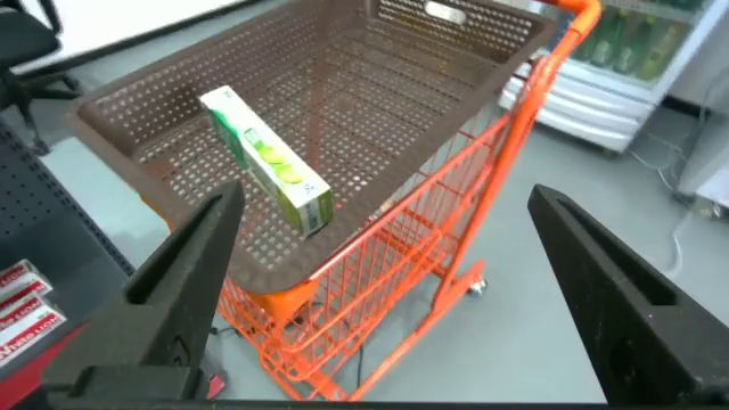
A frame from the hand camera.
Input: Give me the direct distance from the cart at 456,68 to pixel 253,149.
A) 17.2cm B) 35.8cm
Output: B)
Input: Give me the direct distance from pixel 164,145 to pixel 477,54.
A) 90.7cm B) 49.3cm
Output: B)
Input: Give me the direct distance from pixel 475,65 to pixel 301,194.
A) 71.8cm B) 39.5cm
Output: B)
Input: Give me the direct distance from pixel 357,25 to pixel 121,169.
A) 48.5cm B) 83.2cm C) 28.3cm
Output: A)
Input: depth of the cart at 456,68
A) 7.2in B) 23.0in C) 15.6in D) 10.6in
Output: B)
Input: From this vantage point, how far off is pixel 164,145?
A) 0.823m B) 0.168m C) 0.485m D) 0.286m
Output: C)
